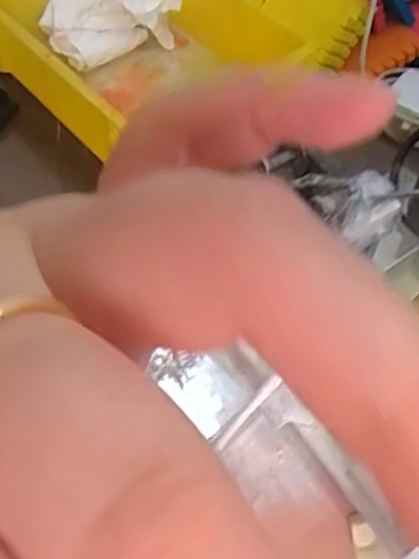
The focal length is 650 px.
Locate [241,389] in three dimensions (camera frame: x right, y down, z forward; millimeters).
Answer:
(19, 62, 383)

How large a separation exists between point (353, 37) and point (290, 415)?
324 mm

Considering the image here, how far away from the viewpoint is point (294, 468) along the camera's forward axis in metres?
0.363

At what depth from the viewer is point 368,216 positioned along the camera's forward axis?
1.018 feet

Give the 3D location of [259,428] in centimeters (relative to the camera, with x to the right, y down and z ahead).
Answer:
(2.9, 8.2, 37.4)

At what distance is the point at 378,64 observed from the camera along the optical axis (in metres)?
0.546

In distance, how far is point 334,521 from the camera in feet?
1.140

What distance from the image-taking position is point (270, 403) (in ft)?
1.178

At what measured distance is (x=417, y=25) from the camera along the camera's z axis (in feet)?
1.903

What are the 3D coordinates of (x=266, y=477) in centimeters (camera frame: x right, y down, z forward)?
(3.1, 10.5, 36.3)

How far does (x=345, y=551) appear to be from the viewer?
13.39 inches

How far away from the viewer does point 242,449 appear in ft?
1.214

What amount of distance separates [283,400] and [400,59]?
34.1 centimetres

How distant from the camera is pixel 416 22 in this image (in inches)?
22.84
